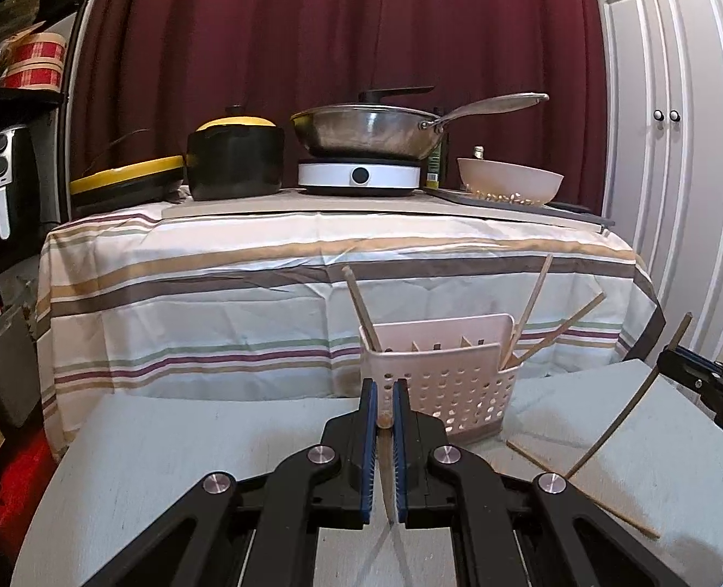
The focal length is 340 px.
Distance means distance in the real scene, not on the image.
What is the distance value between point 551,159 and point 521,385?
2.749 ft

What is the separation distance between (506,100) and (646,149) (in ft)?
2.51

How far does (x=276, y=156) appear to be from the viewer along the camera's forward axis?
664mm

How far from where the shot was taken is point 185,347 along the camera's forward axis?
0.52m

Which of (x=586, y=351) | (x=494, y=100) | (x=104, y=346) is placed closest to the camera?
(x=494, y=100)

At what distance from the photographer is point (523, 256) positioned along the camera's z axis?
515 millimetres

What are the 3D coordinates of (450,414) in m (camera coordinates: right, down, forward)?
(0.099, 0.136, 0.352)

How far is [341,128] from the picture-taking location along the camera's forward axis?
547 millimetres

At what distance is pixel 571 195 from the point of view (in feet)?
2.90

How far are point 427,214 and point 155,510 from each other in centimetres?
58.9

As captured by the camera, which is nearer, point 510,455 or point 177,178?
point 510,455

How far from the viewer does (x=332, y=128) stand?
554 millimetres

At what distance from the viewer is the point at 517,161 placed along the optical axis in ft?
3.24

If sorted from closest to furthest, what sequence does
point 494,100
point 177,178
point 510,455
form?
point 510,455, point 494,100, point 177,178

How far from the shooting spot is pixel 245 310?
0.51m

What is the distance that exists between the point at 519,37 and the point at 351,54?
57.3cm

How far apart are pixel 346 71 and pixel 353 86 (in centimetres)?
5.6

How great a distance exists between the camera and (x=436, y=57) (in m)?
0.84

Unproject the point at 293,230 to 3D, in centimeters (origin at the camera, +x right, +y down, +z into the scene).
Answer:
(-10.5, -9.7, 50.4)

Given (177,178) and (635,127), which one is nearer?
(177,178)

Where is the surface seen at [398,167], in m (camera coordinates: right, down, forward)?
(0.067, -0.236, 0.595)

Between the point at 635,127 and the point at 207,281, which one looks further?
the point at 635,127

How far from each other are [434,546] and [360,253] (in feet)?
1.29
